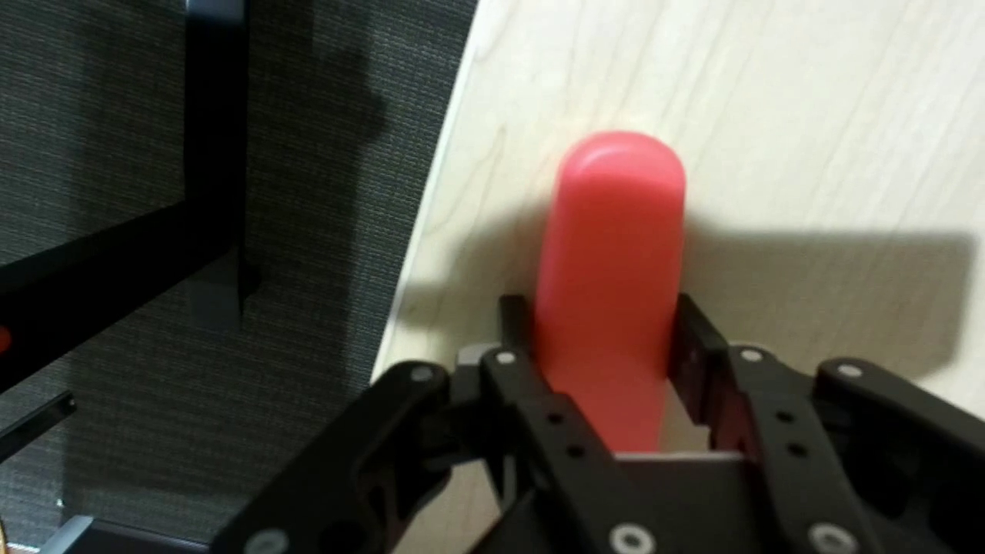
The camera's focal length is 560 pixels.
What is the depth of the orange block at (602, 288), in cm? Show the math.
Real size ≈ 3.9 cm
Edges: (537, 280), (677, 298)
Size in the image = √((677 - 537)² + (298 - 280)²) = 141 px
Depth = focal length × real size / size in the image = 560 × 3.9 / 141 = 15.5 cm
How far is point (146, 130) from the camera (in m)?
0.930
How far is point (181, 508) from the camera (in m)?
1.160
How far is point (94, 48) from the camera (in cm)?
89.1
